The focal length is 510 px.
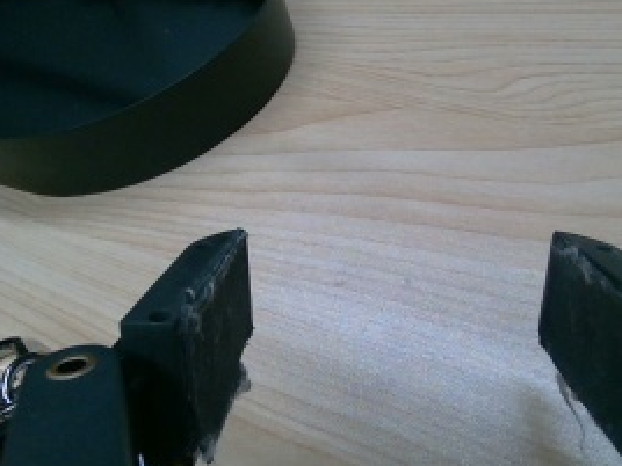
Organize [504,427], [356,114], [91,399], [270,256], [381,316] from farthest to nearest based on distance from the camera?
1. [356,114]
2. [270,256]
3. [381,316]
4. [504,427]
5. [91,399]

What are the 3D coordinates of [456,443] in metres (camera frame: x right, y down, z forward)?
(0.033, 0.048, 0.110)

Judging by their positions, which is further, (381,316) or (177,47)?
(177,47)

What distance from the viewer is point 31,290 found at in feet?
0.574

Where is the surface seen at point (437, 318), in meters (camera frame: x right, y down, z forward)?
(0.034, 0.023, 0.130)

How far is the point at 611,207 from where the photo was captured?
0.452 feet

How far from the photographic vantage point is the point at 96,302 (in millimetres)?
164

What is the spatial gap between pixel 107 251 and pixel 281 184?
2.49 inches

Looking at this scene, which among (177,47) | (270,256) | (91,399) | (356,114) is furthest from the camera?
(177,47)

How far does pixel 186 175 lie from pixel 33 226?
0.196ft

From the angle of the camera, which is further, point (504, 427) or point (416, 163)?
point (416, 163)

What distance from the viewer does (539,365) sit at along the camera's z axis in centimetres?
11.6

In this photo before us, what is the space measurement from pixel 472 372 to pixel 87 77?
0.227 m

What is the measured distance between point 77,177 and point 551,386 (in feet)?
0.562

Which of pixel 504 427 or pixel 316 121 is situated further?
pixel 316 121

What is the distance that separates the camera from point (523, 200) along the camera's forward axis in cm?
14.7

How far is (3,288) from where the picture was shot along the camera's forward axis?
0.587 ft

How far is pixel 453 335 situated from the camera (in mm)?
126

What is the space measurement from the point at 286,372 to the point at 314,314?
1.8cm

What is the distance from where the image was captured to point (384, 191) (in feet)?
0.537

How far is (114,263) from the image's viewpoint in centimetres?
17.4

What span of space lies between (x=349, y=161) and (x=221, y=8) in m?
0.141

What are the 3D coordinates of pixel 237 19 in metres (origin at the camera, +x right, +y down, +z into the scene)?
(-0.035, -0.105, 0.256)
